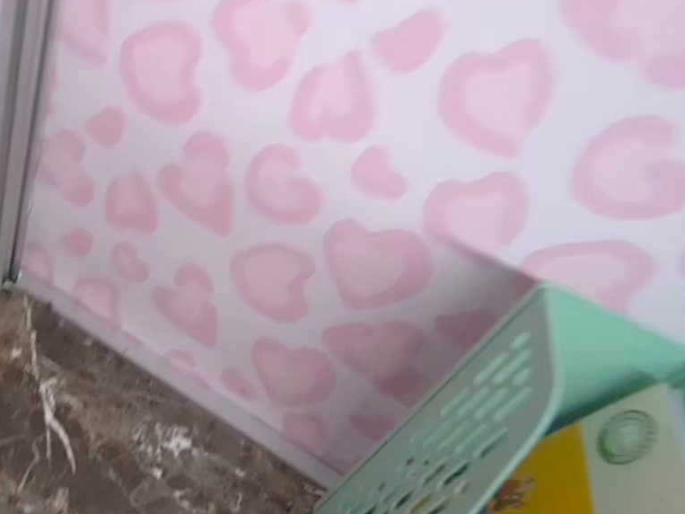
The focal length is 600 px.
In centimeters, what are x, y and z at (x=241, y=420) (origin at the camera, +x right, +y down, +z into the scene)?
(-9.2, 13.9, 55.4)

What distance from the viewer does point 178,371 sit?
552mm

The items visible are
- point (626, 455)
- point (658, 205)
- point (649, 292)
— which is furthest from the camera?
point (649, 292)

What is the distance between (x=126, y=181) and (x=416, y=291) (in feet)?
0.741

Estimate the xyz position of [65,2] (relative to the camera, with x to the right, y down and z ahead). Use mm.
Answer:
(-189, -170, 387)

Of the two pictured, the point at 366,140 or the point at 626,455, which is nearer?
the point at 626,455

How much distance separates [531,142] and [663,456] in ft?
0.519

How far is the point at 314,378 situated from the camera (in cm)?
52.6

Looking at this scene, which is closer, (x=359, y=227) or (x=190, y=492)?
(x=359, y=227)

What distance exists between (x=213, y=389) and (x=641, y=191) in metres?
0.343

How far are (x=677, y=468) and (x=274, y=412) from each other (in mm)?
308

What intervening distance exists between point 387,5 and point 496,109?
0.082 metres

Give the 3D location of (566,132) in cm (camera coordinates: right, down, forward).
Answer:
(11.1, -6.3, 39.1)

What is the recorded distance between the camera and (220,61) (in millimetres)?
394

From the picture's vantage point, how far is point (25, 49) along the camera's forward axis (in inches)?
15.48

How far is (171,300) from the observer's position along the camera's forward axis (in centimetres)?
51.6

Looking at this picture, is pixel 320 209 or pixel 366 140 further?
pixel 320 209

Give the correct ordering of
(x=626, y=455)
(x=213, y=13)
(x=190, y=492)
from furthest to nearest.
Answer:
(x=190, y=492) > (x=213, y=13) > (x=626, y=455)

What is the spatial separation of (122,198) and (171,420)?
0.189m

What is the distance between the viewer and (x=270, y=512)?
509 mm

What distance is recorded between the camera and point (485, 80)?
38.1 cm

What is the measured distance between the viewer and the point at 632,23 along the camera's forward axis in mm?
359

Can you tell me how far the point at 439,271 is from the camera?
0.450m
